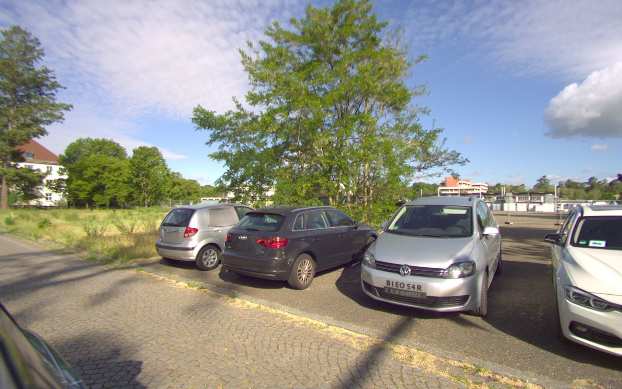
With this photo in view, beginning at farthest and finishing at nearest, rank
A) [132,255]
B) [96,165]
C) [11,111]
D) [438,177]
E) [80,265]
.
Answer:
[96,165] → [11,111] → [438,177] → [132,255] → [80,265]

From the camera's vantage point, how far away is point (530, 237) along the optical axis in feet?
39.2

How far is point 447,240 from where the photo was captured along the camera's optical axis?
4.52 meters

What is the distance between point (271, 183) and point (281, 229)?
19.1 feet

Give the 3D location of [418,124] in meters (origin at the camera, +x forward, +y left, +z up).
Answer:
(17.15, -5.95, 3.56)

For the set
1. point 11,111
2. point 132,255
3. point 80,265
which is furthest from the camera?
point 11,111

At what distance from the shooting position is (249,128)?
40.3ft

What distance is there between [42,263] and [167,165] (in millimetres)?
56002

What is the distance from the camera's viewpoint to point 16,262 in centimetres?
820

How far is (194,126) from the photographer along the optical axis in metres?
11.8

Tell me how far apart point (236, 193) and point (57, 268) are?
6027 millimetres

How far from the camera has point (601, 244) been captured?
12.4 ft

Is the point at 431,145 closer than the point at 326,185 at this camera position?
Yes

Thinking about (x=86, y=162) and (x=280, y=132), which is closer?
(x=280, y=132)

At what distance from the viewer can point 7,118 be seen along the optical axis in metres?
51.4

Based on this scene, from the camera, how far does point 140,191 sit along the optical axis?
5753 cm

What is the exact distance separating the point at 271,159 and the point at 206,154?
114 inches

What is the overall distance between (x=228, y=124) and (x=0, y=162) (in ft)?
210

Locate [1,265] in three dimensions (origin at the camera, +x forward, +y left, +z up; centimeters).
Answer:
(783, 738, -168)

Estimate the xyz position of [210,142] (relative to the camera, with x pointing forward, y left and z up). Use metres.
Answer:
(11.47, 3.39, 1.75)

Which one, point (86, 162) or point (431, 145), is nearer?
point (431, 145)

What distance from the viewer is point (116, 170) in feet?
211

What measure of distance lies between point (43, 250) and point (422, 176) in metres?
14.6
